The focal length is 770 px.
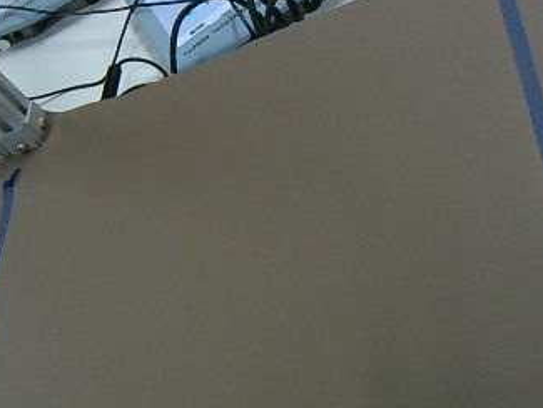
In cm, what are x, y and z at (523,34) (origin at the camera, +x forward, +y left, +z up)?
(46.9, -15.4, 10.3)

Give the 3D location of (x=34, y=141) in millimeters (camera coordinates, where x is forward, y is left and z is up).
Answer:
(638, 188, 49)

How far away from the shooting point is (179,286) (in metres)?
0.482

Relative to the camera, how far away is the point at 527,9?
48.0 centimetres

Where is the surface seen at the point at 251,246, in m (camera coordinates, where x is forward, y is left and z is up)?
(0.473, 0.012, -0.026)

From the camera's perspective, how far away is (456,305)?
38.2 centimetres

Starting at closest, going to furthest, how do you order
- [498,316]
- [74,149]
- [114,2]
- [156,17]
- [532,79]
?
[498,316] → [532,79] → [74,149] → [156,17] → [114,2]

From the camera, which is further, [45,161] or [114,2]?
[114,2]

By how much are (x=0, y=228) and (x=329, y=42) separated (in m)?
0.286

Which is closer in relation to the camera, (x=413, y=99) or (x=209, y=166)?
(x=413, y=99)

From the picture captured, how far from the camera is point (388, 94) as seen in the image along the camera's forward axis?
1.623ft

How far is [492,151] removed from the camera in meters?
0.428

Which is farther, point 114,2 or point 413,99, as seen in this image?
point 114,2

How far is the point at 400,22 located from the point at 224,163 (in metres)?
0.153

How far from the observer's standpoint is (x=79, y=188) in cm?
59.1

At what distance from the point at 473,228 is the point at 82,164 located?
0.324 metres

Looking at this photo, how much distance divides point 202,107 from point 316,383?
0.256 metres

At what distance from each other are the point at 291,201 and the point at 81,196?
18.5 centimetres

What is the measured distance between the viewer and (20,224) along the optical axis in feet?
1.961

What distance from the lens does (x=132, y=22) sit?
0.904 metres

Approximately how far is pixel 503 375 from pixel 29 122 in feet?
1.412

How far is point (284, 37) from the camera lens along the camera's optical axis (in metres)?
0.580

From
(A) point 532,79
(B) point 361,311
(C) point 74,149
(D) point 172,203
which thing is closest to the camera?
(B) point 361,311
